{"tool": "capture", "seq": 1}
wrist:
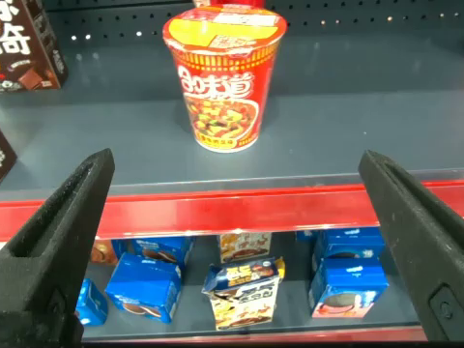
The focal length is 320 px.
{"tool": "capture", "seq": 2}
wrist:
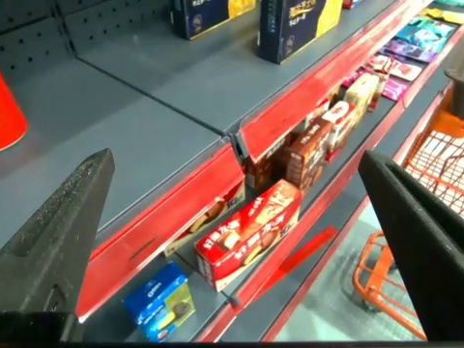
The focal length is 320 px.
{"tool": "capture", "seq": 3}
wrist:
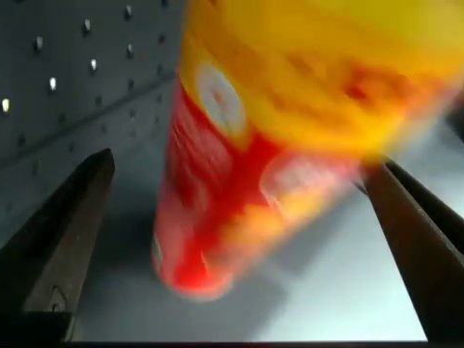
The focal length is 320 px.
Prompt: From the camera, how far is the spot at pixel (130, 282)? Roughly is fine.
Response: 188 millimetres.

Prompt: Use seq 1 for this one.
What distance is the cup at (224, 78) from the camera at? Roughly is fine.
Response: 232 millimetres.

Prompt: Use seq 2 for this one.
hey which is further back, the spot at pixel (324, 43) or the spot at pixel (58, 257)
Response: The spot at pixel (324, 43).

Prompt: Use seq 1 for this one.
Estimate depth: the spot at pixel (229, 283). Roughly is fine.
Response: 479 millimetres.

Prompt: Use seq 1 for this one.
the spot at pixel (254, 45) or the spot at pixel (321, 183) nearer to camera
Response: The spot at pixel (254, 45).

